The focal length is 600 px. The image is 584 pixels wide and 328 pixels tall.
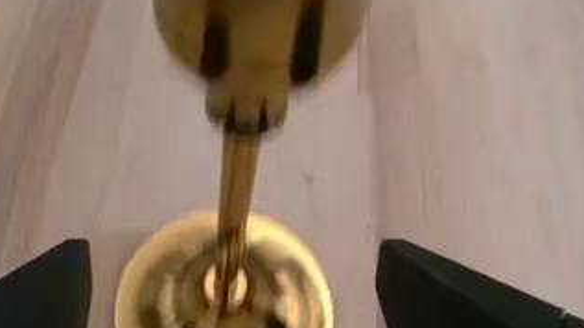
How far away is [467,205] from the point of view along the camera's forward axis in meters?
0.219

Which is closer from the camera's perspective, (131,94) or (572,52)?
(131,94)

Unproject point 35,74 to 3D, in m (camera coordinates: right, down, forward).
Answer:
(-0.101, -0.036, 0.223)

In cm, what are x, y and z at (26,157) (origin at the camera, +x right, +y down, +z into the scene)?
(-9.7, -0.2, 20.5)

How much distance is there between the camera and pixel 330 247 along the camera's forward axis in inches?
8.05

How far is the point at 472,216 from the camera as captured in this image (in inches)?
8.54

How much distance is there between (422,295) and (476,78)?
170mm

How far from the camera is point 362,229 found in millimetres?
209

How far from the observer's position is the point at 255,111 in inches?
3.23

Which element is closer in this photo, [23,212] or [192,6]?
[192,6]

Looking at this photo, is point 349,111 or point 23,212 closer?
point 23,212

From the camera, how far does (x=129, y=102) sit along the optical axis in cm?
22.2

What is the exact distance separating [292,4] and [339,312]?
146 mm

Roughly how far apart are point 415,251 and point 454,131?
0.139 meters

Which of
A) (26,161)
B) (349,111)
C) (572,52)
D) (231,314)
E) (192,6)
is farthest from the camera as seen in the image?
(572,52)

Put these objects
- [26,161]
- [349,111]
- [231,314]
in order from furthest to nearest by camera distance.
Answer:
1. [349,111]
2. [26,161]
3. [231,314]

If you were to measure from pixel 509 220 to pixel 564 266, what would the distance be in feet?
0.071

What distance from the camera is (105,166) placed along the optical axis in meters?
0.208

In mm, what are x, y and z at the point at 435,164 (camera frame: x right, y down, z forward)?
(50, 0, 225)

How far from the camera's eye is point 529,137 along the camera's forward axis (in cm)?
23.6

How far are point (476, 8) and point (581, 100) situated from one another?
55 mm

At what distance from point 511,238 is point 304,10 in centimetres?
17.1

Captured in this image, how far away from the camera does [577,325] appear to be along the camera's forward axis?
78 millimetres
